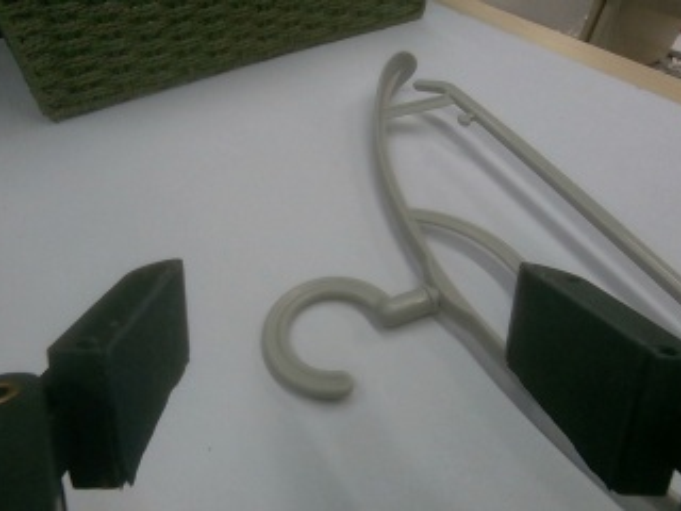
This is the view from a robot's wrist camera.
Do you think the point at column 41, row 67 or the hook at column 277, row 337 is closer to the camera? The hook at column 277, row 337
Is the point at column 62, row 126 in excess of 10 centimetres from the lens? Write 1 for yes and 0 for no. 1
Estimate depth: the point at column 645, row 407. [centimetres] 7.3 centimetres
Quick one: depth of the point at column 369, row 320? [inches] 8.7 inches
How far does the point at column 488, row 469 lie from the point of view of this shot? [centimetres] 17.8 centimetres
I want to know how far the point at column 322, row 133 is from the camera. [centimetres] 33.0 centimetres
